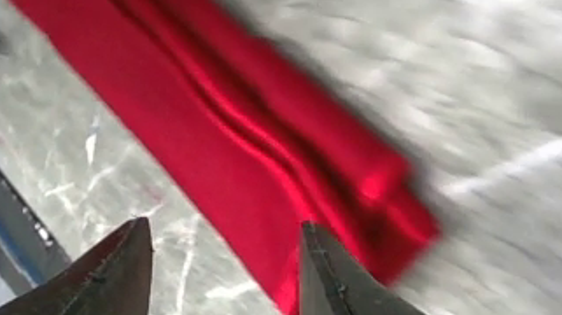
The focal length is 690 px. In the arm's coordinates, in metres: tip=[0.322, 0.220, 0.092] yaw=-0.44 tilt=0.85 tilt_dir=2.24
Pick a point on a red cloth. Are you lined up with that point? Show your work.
Red cloth: at (254, 140)
Spot straight below the gripper: (426, 119)
Gap right in the picture ≈ -0.048 m
Gap up in the picture ≈ -0.018 m
Picture right, in the arm's axes = (cos(yaw), sin(yaw)) = (cos(-0.44), sin(-0.44)) = (0.905, -0.426)
Picture up, in the arm's axes = (-sin(yaw), cos(yaw)) = (0.426, 0.905)
Move = gap right × picture right + gap up × picture up = -0.048 × (0.905, -0.426) + (-0.018) × (0.426, 0.905) = (-0.051, 0.004) m
Target = tip + move = (0.322, 0.220) + (-0.051, 0.004) = (0.271, 0.224) m
Distance to move = √((-0.051)² + 0.004²) = 0.051 m
Lined up (within 0.02 m)? 0.051 ≥ 0.02, so no
